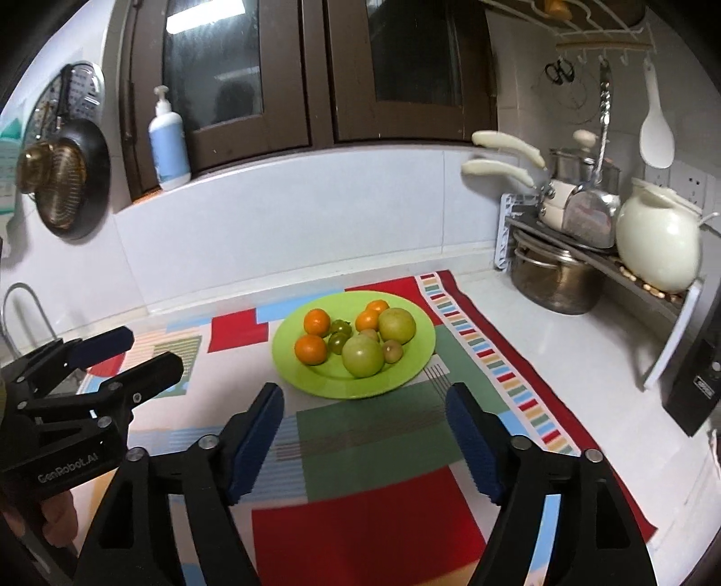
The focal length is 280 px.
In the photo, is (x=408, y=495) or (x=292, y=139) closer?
(x=408, y=495)

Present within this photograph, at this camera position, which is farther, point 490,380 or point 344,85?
point 344,85

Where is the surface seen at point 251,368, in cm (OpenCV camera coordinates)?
(-15.6, 8.0, 35.4)

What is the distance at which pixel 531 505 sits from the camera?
46mm

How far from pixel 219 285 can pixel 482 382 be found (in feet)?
1.441

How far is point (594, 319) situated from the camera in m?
0.377

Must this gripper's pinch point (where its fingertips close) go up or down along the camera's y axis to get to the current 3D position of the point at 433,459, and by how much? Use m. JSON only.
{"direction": "down", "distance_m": 0.105}

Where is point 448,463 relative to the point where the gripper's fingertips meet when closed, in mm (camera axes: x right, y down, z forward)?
(78, 108, 96)

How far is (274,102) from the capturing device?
0.359m

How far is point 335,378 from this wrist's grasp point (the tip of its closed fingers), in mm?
201

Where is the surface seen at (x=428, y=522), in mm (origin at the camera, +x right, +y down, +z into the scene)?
(53, 178, 178)

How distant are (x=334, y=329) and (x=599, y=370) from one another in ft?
1.283

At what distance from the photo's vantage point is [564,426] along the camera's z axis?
22.9 cm

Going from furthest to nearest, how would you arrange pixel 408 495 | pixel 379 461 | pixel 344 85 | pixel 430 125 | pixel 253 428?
pixel 430 125 > pixel 344 85 > pixel 379 461 > pixel 408 495 > pixel 253 428

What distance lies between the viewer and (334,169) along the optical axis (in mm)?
394

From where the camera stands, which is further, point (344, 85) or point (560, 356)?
point (344, 85)

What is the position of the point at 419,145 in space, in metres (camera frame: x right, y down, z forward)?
(0.099, -0.294, 0.430)

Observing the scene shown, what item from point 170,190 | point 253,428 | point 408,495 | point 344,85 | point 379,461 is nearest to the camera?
point 253,428

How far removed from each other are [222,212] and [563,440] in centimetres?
55.2

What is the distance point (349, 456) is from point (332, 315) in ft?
0.771

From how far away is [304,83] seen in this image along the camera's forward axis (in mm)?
357

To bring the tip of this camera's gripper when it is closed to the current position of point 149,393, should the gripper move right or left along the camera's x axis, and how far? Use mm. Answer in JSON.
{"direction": "left", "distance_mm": 106}

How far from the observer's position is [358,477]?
22.2cm

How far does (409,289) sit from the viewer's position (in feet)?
1.563

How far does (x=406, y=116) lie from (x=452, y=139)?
109 mm

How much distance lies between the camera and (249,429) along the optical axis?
8.0 cm

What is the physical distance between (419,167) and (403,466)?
43.8 cm
